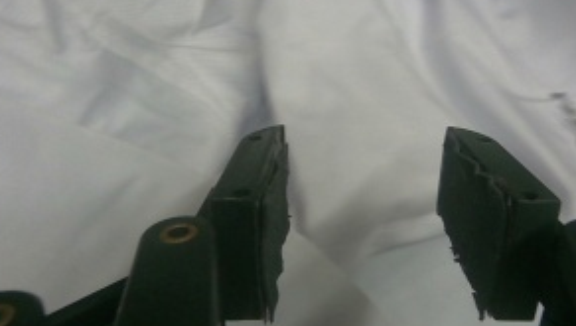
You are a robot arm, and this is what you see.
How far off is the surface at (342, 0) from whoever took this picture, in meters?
0.21

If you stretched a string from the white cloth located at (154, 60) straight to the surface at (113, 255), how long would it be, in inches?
3

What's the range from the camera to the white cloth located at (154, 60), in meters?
0.18

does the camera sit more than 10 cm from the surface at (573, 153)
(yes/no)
yes

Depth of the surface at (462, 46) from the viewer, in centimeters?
21

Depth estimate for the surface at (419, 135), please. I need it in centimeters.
17

